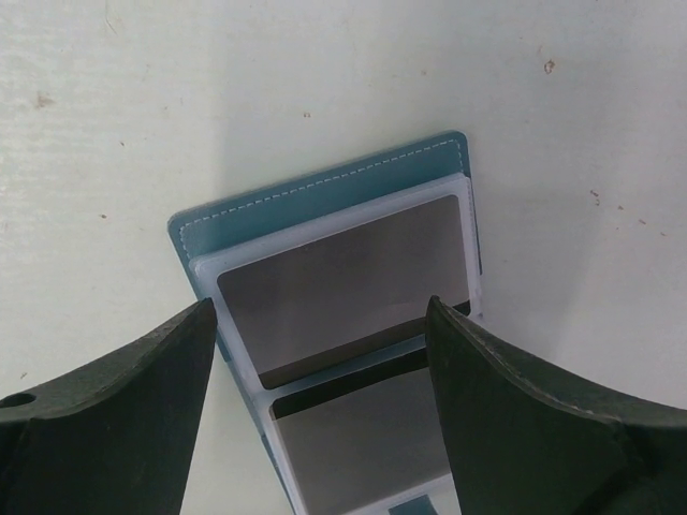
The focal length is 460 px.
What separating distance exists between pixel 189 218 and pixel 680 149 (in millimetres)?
193

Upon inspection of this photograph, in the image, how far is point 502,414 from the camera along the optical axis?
0.285 feet

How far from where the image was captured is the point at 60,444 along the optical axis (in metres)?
0.06

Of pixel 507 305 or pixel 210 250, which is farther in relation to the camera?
pixel 507 305

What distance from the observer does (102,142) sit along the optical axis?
0.440 feet

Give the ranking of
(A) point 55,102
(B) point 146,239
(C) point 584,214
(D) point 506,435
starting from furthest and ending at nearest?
(C) point 584,214
(B) point 146,239
(A) point 55,102
(D) point 506,435

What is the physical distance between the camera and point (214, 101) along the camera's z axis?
0.14 m

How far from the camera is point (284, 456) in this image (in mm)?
176

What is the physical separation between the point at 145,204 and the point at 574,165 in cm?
15.7

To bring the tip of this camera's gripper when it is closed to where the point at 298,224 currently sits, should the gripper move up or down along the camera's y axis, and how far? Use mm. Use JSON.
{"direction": "up", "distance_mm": 28}

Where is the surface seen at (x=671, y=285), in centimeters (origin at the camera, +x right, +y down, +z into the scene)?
(15.4, 1.3, 22.2)

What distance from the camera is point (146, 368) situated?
8.8 cm

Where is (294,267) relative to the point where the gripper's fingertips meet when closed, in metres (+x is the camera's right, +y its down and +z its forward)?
(-0.008, -0.014, 0.005)

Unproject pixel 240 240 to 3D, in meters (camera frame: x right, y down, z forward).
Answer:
(-0.034, -0.005, 0.151)

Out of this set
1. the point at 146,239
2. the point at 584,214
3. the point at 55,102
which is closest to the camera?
the point at 55,102

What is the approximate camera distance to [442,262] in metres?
0.17

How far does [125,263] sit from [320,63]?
0.296 feet

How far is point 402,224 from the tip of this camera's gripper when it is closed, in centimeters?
4.1

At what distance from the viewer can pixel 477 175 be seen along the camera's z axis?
0.563 ft

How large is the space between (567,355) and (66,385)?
213mm

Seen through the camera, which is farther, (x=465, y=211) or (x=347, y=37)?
(x=465, y=211)

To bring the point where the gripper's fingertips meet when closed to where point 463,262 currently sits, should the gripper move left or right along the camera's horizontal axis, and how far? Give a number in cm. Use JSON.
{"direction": "right", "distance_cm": 5.2}

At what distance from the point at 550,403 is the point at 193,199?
0.388 feet

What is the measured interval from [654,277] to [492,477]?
172 millimetres

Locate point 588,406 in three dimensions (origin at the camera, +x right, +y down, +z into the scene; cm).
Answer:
(3.7, 2.2, 7.1)

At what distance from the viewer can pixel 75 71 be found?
0.12m

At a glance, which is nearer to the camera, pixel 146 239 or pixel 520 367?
pixel 520 367
